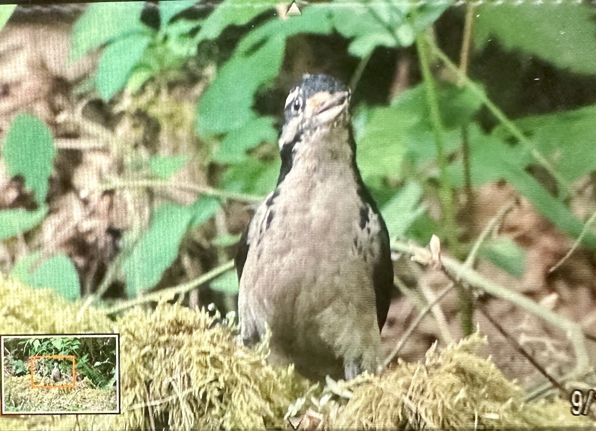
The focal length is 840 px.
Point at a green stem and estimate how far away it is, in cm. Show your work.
Pixel: (442, 175)
Edge pixels: (420, 32), (468, 332)
Size in the image = √((468 − 420)² + (332 − 32)²) = 304 px
True size ≈ 15.5 cm
Depth = focal length × true size / size in the image = 840 × 15.5 / 304 = 42.8 cm
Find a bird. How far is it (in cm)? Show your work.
Pixel: (318, 246)
Edge pixels: (315, 379), (318, 74)
Size in the image = √((318 − 315)² + (379 − 74)²) = 305 px
True size ≈ 15.5 cm
Depth = focal length × true size / size in the image = 840 × 15.5 / 305 = 42.7 cm
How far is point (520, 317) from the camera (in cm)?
42.6
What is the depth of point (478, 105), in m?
0.427
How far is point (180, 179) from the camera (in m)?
0.432
